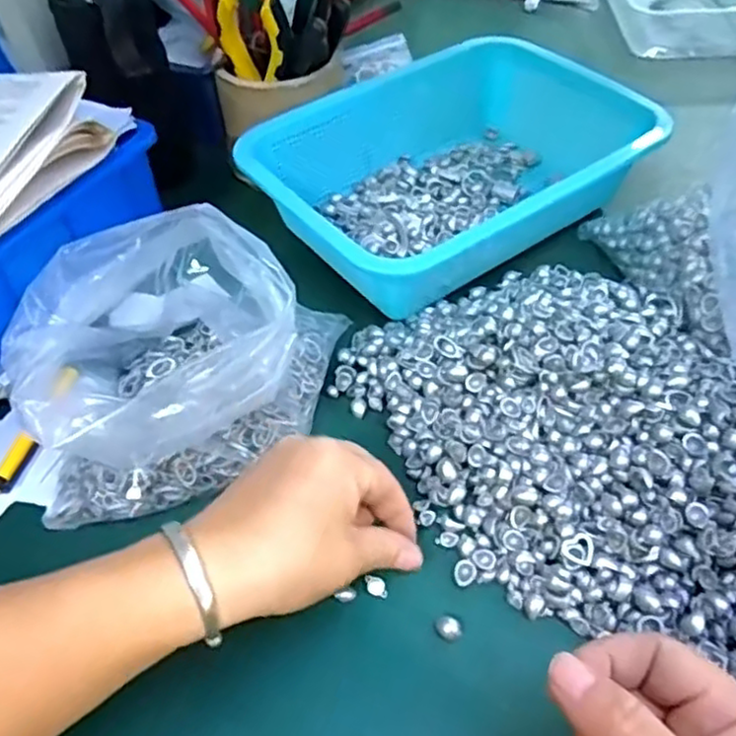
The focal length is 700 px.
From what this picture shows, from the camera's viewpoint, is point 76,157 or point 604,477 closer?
point 604,477

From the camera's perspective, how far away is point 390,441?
0.40 meters

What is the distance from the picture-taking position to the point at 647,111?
1.603 feet

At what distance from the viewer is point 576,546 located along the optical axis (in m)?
0.34

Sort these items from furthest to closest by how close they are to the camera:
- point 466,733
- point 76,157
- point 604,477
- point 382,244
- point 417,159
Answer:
point 417,159 > point 382,244 > point 76,157 > point 604,477 > point 466,733

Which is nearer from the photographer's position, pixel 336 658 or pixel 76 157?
pixel 336 658

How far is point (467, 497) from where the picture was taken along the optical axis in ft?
1.20

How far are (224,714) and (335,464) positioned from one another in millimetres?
115

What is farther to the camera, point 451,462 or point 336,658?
point 451,462

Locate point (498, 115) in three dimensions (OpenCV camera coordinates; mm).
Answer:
(110, -213, 588)

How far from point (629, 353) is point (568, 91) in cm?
25.9

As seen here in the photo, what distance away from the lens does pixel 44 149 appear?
390mm

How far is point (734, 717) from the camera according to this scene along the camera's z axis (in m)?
0.22

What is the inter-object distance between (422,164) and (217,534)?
0.37 meters

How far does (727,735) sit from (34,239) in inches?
16.51

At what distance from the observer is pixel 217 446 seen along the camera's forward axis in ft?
1.25

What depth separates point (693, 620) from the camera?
0.31 metres

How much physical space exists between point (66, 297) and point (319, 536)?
0.21m

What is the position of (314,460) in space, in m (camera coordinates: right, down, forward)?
(-0.023, 0.040, 0.302)

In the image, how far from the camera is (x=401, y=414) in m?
0.40

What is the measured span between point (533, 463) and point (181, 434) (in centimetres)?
18.0

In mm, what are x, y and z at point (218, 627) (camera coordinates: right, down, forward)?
(-60, 104, 278)

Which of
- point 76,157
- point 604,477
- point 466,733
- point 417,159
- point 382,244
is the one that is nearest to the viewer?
point 466,733
